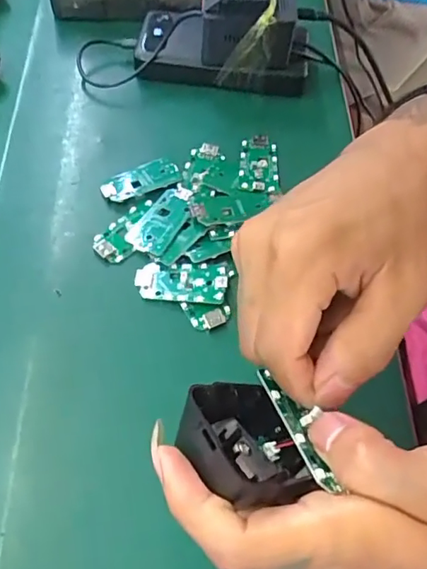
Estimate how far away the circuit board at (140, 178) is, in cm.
42.0
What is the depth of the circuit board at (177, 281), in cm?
37.5
